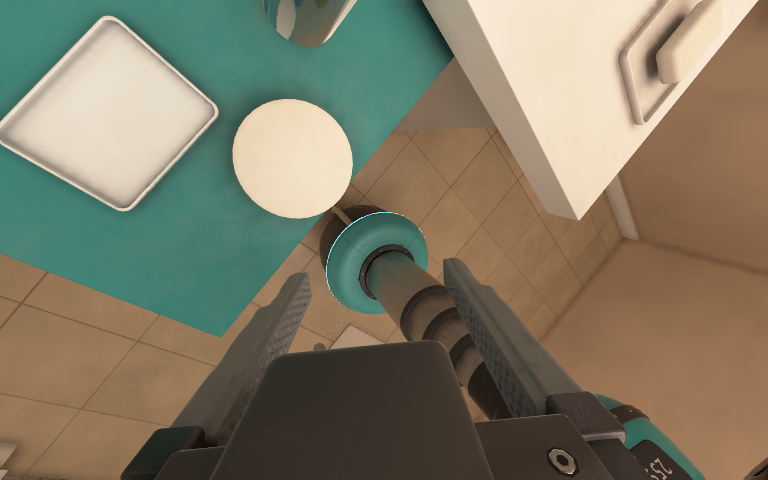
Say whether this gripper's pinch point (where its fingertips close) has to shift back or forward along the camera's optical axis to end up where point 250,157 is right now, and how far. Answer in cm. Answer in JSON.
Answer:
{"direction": "forward", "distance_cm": 10.7}

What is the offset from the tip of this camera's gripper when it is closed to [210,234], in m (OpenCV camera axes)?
(-0.195, -0.029, 0.149)

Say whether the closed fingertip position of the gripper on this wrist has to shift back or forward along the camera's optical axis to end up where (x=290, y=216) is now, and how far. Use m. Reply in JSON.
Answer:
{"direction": "forward", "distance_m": 0.143}

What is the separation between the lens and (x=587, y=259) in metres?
2.068

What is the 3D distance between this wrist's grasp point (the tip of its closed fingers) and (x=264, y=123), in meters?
0.206

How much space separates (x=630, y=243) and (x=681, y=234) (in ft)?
1.158

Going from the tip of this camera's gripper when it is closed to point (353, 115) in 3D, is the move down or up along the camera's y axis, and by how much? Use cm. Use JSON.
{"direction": "up", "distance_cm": 17.6}

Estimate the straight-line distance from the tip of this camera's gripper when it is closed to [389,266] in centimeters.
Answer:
59.7

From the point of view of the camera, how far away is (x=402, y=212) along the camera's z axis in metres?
1.290

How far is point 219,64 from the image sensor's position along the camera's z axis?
0.892ft

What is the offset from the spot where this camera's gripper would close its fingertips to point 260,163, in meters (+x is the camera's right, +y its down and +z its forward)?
(-0.121, -0.101, 0.112)

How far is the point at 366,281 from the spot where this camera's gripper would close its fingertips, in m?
0.672

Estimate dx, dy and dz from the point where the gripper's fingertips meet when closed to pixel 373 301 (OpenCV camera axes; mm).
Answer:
(-30, 177, 725)

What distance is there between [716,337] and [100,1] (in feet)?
8.579

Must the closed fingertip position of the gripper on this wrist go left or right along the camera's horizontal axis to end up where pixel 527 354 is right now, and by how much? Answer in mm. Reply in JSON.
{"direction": "right", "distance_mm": 49}

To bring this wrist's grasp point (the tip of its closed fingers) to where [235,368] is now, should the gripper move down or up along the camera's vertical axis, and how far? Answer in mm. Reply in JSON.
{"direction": "down", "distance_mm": 19}

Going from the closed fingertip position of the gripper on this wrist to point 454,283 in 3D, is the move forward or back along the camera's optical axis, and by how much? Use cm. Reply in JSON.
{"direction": "back", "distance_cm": 2.7}

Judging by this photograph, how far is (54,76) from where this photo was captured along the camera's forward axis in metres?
0.225

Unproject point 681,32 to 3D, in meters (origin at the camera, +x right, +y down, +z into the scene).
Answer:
(0.398, -0.278, 0.367)

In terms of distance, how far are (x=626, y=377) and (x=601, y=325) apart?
0.345m
